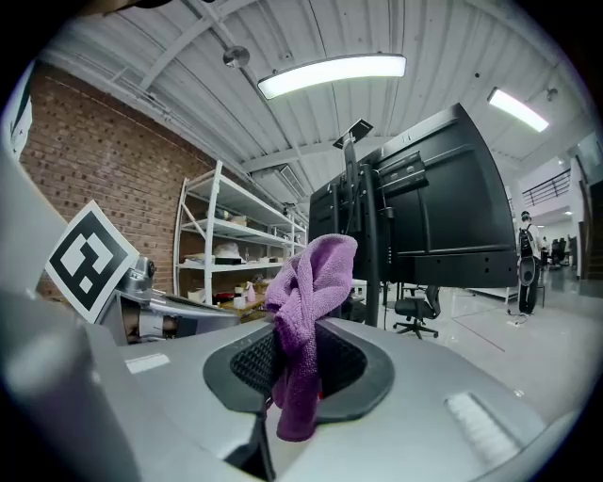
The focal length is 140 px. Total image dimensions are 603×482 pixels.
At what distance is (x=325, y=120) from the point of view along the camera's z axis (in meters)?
1.557

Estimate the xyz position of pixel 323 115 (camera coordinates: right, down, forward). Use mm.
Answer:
(284, -1651, 1464)

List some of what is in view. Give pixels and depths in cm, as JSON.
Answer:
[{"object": "screen", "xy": [425, 226], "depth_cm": 41.6}, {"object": "cloth", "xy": [306, 310], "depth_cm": 9.2}]

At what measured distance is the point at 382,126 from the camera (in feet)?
5.009

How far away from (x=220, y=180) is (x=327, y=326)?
148.4cm

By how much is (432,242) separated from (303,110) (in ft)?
6.505

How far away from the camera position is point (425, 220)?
1.367ft

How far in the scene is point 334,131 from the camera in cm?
173.1

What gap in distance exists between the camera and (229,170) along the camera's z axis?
206.6 centimetres

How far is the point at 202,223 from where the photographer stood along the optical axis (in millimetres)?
1165

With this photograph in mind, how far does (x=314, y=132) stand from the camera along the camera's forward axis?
176.5 centimetres

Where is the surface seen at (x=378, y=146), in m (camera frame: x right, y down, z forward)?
(1.111, -1.406, 1.689)

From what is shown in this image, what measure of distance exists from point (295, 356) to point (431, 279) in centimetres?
51.3

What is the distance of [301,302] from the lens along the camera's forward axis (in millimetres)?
95

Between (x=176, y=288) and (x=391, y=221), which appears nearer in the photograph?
(x=391, y=221)

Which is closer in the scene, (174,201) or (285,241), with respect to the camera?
(174,201)

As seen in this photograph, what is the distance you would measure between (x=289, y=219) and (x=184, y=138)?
7.193ft

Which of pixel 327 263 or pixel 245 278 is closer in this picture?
pixel 327 263
